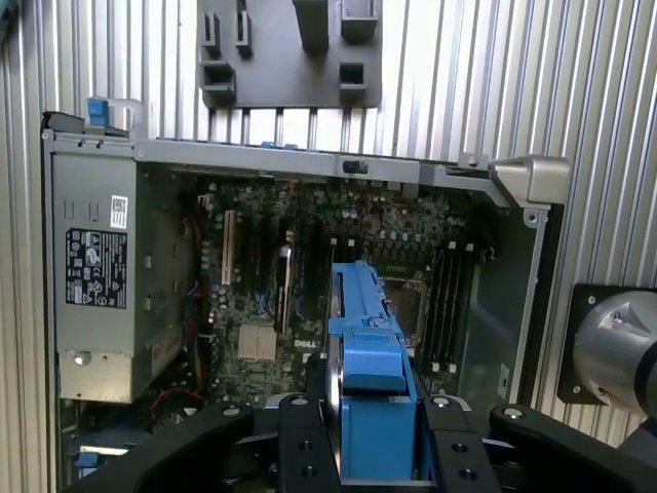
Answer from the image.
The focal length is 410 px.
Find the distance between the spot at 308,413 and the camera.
109 millimetres.
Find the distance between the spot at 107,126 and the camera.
325 millimetres.
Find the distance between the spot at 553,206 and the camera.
326 millimetres.
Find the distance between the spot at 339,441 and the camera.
115 millimetres.
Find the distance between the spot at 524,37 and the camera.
473 millimetres.
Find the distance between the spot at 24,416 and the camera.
547 millimetres.
